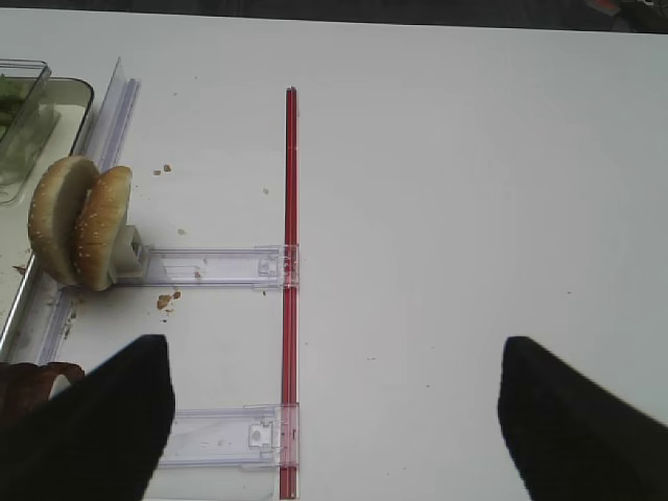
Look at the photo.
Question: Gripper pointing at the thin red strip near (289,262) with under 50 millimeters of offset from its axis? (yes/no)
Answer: no

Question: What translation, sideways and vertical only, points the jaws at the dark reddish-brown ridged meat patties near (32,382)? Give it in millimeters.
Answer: left: 165 millimeters, down: 104 millimeters

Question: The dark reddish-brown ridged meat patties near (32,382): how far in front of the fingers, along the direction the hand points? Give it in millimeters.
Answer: around 134 millimeters

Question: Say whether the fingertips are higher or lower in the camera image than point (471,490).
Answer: higher

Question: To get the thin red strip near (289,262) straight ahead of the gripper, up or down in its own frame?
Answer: down

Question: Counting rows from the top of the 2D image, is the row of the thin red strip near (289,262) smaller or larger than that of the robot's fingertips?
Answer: smaller

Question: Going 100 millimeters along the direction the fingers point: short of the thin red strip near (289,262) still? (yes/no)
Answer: yes

